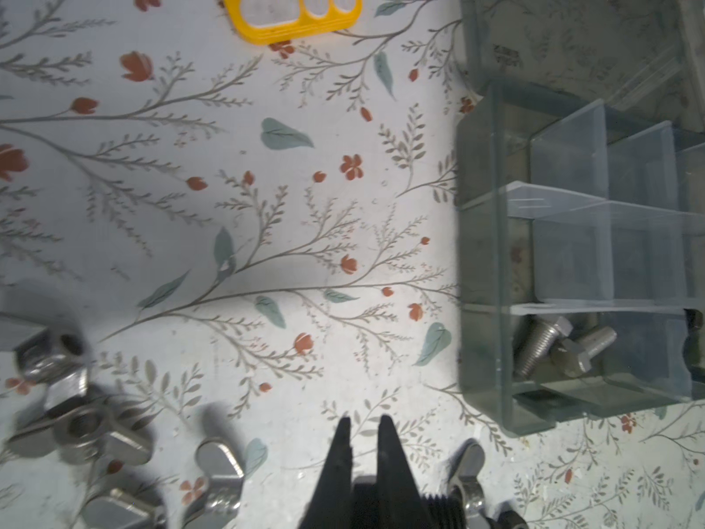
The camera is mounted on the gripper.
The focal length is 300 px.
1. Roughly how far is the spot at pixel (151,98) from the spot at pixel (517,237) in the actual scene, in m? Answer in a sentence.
The Euclidean distance from the spot at pixel (151,98) to the spot at pixel (517,237) measures 0.257 m.
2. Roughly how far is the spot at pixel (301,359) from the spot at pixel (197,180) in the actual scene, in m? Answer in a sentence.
The Euclidean distance from the spot at pixel (301,359) to the spot at pixel (197,180) measures 0.113 m.
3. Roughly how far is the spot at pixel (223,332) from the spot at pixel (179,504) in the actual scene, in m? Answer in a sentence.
The Euclidean distance from the spot at pixel (223,332) to the spot at pixel (179,504) measures 0.083 m.
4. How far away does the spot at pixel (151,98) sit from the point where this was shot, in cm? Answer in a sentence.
The spot at pixel (151,98) appears at a camera distance of 16.7 cm.
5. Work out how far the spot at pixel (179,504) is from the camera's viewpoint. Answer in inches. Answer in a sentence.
From where the picture was taken, the spot at pixel (179,504) is about 6.2 in away.
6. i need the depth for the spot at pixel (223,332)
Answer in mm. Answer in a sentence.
Relative to the camera, the spot at pixel (223,332) sits at a depth of 169 mm.
